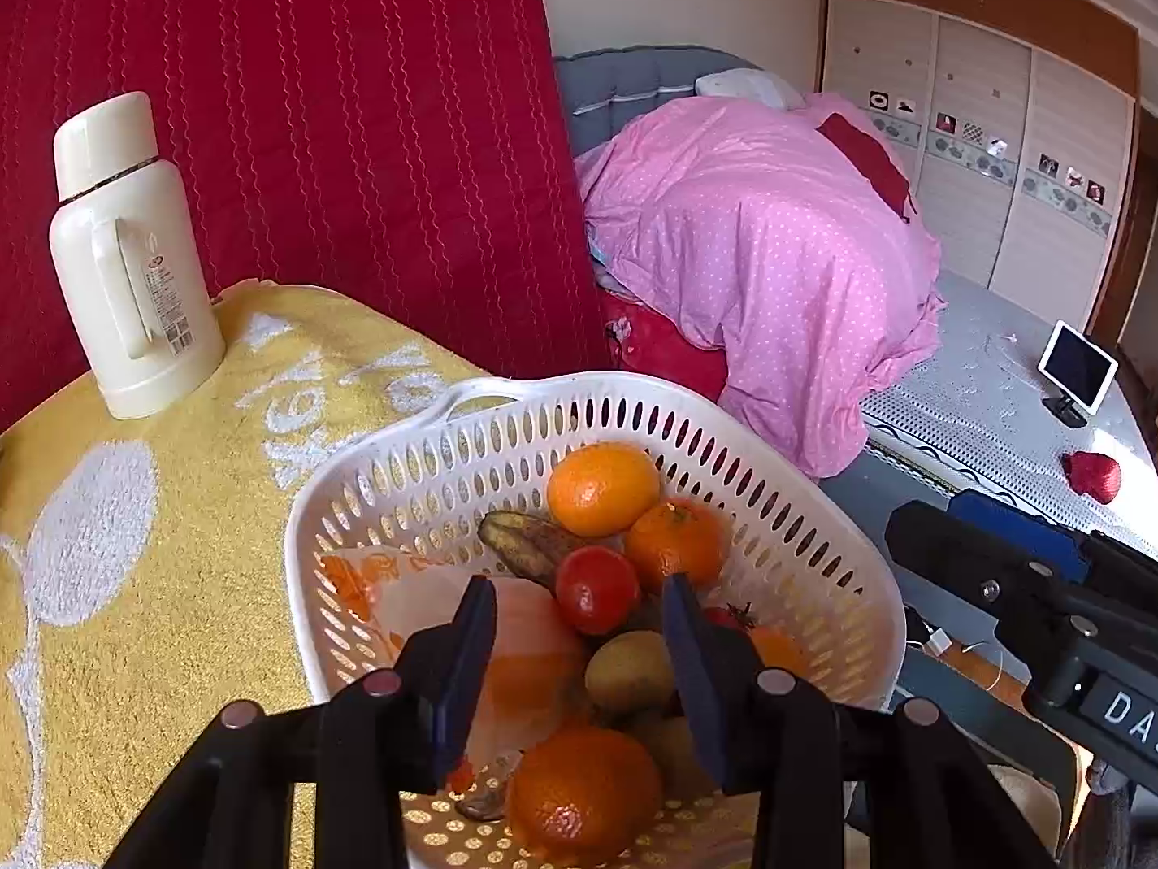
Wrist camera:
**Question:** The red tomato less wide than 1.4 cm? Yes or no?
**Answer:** no

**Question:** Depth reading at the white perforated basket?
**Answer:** about 17.4 cm

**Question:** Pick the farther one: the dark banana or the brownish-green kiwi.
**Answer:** the dark banana

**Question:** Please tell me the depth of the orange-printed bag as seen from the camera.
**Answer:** about 13.7 cm

